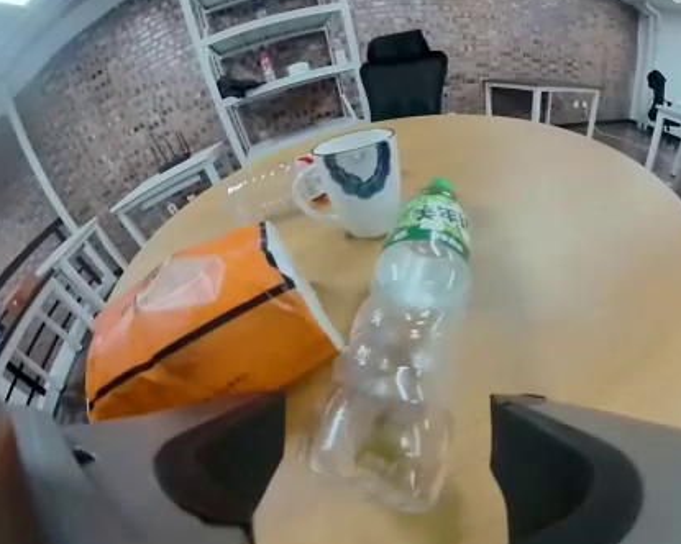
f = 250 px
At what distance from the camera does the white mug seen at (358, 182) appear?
about 0.197 m
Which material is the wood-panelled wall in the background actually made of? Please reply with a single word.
Brick.
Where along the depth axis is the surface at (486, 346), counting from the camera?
about 0.130 m
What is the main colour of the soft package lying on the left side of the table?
Orange.
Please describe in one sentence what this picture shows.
A gripper is positioned over a round wooden-toned table holding a clear plastic bottle with a green cap, a white mug, an orange package and another clear bottle, with shelves and a black chair against a brick wall behind.
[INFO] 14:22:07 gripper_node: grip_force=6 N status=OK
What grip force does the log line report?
6 N.
